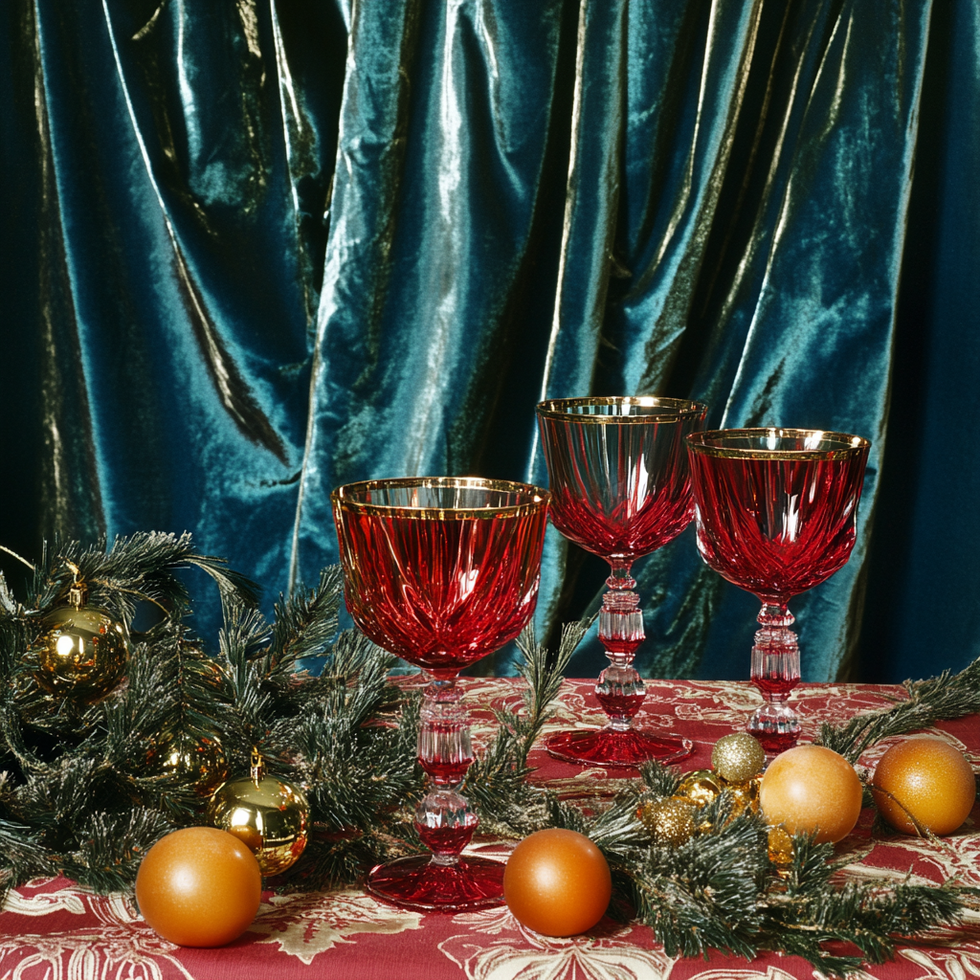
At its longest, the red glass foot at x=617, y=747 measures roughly 7 centimetres.
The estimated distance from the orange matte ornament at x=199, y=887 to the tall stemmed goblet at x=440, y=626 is 14 centimetres.
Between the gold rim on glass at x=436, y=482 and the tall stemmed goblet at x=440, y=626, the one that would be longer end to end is the tall stemmed goblet.
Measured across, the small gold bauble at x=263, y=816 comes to 4 centimetres.
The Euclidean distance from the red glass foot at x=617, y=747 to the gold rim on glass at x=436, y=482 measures 21 centimetres.
